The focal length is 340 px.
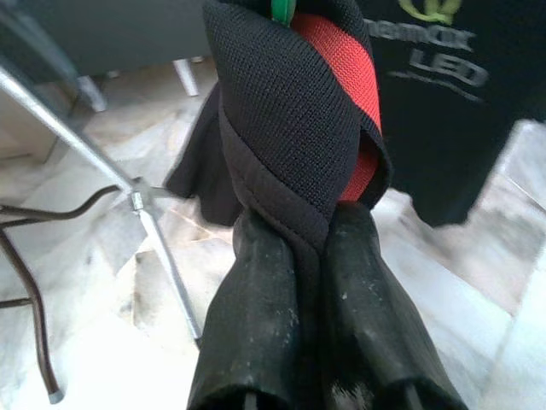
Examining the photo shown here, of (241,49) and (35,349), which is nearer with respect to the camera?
(241,49)

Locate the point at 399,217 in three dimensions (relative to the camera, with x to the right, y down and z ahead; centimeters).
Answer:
(32.2, 2.3, 88.4)

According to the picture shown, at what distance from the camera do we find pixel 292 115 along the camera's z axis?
0.070 m

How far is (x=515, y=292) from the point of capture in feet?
2.417

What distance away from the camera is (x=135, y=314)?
0.834 metres

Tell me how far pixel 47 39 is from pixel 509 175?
138.1 cm

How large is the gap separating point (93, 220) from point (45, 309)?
0.271 metres

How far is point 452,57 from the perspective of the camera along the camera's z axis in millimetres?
431

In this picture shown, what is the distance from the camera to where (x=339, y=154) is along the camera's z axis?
7.2 cm

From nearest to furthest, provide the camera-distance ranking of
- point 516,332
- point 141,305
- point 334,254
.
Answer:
point 334,254
point 516,332
point 141,305

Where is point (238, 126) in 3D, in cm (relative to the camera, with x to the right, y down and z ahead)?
(-0.8, -1.8, 7.7)

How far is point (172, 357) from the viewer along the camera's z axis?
758 millimetres

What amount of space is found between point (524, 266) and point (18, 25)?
4.822ft

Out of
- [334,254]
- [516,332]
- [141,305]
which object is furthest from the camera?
[141,305]

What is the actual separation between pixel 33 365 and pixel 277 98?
990 mm

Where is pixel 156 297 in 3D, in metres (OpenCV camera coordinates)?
(-0.296, 0.222, 0.852)

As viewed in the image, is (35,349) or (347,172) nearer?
(347,172)

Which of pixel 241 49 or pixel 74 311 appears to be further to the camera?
pixel 74 311

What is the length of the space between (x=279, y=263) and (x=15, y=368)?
101.3 centimetres

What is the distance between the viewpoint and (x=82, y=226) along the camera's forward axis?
1.015 meters

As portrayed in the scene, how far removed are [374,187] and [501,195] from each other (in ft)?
3.156

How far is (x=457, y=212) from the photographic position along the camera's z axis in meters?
0.654

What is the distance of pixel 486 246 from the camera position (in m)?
0.807
